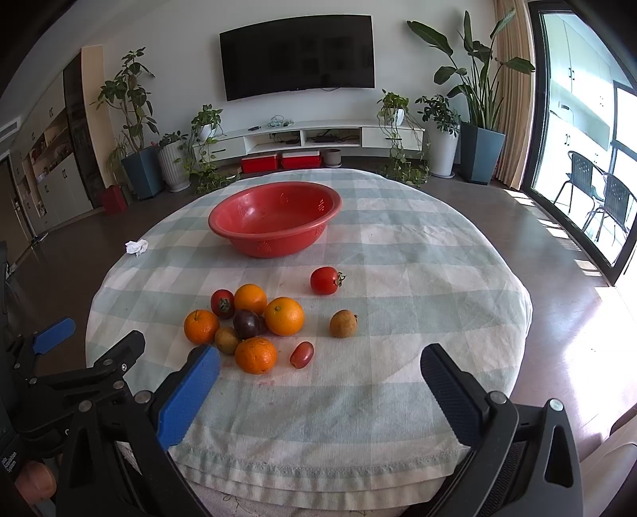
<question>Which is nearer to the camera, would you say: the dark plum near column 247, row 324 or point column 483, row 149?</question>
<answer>The dark plum near column 247, row 324</answer>
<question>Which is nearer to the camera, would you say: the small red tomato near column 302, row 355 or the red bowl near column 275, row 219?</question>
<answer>The small red tomato</answer>
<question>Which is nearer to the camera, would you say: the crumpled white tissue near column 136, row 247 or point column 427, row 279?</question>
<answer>Point column 427, row 279</answer>
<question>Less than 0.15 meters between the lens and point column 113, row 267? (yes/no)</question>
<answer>No</answer>
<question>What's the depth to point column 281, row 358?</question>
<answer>22.1 centimeters</answer>
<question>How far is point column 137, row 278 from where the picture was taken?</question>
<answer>32.1 centimeters</answer>
